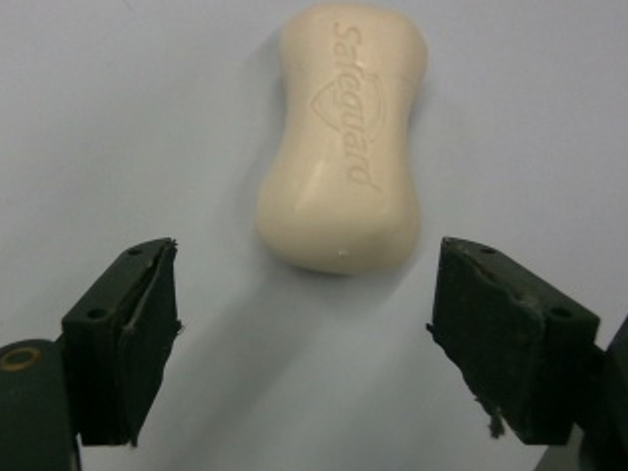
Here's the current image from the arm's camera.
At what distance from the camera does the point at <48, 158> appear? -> Around 147 millimeters.
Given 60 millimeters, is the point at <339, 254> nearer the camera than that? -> No.
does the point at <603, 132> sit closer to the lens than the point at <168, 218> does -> No.
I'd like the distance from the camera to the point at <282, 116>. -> Around 167 millimeters.
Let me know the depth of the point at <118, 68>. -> Around 162 millimeters.
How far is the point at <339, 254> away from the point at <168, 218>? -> Around 64 millimeters.
